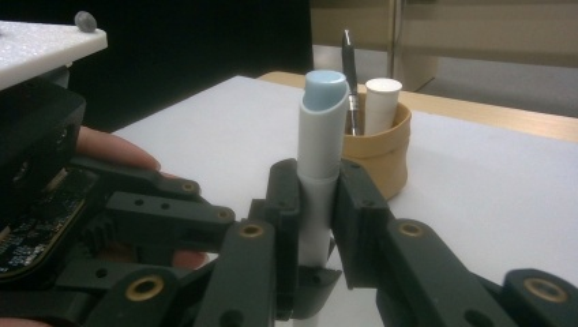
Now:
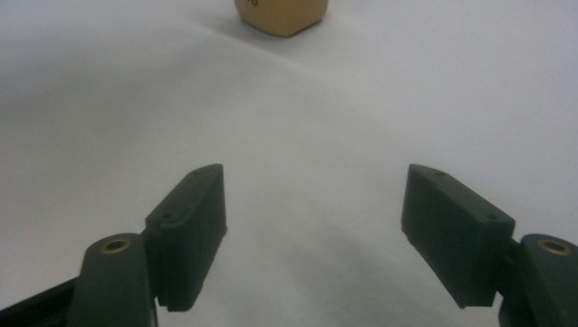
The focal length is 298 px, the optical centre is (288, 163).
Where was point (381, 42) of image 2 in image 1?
[468, 225]
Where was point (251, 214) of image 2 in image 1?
out of view
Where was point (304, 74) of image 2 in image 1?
hidden
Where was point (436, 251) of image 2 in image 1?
on the gripper
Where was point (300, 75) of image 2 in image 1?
hidden
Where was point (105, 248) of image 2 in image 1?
on the gripper
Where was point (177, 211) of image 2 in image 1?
on the gripper
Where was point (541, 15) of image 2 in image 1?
out of view
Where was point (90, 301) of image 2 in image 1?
on the gripper
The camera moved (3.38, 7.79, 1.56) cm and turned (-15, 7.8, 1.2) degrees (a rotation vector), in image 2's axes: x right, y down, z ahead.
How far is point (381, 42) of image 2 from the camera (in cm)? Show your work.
In image 1: (468, 225)
Lens distortion: small
Without the rotation = (468, 225) rotated by (15, -7.8, -1.2) degrees = (414, 141)
Shift in y = 141 - 42 = 99 px
Pixels from centre = 141 - 163 = -22 px
Depth = (focal length · move down - pixels from centre · move ahead) / shift = (298 · 7.79 - (-22) · 1.56) / 99 = (2321.42 - (-34.32)) / 99 = 2355.74 / 99 = 23.8 cm
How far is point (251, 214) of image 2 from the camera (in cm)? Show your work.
In image 1: out of view, so can't triangulate
Depth by eye ≈ 14.4 cm
